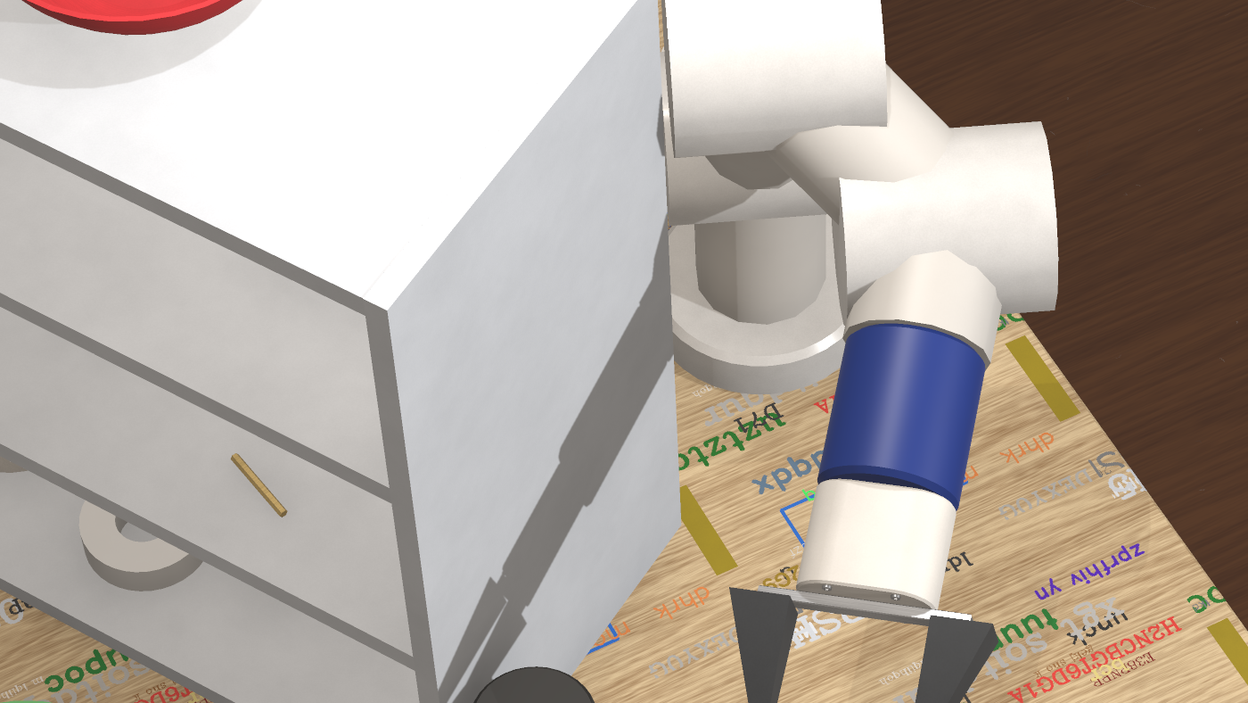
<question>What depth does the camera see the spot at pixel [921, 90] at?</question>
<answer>12.0 ft from the camera.</answer>
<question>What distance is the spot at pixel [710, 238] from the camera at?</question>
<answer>Depth: 7.8 ft.</answer>
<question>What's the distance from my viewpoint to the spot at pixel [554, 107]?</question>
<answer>Around 6.5 ft.</answer>
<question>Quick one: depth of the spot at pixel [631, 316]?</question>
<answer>7.2 ft or so.</answer>
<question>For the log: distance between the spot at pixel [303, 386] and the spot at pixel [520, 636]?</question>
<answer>I'd say 0.8 ft.</answer>
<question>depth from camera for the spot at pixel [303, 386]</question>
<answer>Its depth is about 6.8 ft.</answer>
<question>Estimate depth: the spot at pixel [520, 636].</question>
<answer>That's 7.4 ft.</answer>
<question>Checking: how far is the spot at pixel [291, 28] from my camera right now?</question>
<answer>Depth: 6.6 ft.</answer>
